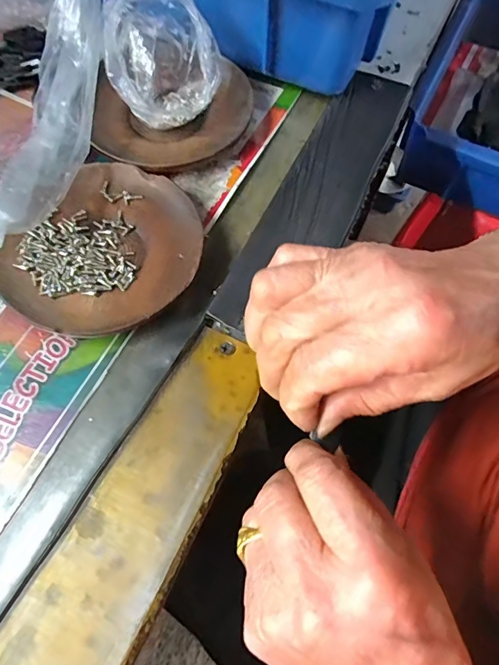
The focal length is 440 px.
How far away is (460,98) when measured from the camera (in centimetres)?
53.7

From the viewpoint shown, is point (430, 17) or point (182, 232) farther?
point (430, 17)

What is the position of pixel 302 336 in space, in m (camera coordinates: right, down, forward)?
(0.020, 0.002, 0.165)

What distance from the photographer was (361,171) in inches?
11.50

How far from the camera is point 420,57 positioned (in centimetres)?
36.0

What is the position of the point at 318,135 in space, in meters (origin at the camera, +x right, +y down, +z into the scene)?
(0.046, -0.132, 0.302)

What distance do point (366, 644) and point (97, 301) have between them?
199 mm

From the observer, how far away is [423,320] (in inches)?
5.67

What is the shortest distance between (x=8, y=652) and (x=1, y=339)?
15.0 centimetres

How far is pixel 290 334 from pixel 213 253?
11.8cm

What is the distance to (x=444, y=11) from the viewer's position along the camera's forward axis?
0.383 m

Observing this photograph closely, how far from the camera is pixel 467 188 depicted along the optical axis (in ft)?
1.434

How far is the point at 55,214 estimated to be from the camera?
26.6 centimetres

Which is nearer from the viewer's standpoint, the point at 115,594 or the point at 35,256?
the point at 115,594

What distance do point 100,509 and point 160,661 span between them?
68.4 cm

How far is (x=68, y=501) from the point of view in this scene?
0.660 feet

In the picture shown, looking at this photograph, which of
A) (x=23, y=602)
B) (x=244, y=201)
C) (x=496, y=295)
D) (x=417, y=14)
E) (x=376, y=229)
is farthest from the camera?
(x=376, y=229)

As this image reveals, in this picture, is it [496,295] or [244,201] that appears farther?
[244,201]

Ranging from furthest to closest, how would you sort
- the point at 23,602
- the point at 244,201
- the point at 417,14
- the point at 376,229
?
the point at 376,229 → the point at 417,14 → the point at 244,201 → the point at 23,602

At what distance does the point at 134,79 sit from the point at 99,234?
11.3cm

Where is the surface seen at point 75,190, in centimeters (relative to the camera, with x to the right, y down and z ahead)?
(-10.7, -8.7, 27.3)

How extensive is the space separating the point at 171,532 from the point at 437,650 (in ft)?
0.376

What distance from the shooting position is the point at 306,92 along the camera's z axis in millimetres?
322
